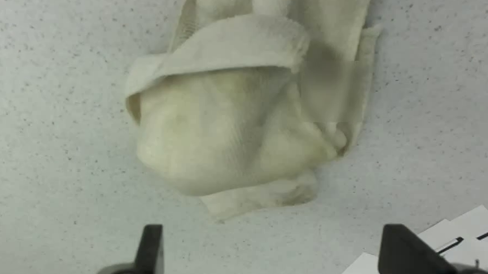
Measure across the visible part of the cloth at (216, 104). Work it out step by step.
True size ≈ 15.7 cm
Endpoints: (125, 104), (366, 104)
Size in pixels = 366 - 125 = 241 px
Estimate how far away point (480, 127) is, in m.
0.29
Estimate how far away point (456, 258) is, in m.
0.39
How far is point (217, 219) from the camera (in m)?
0.36
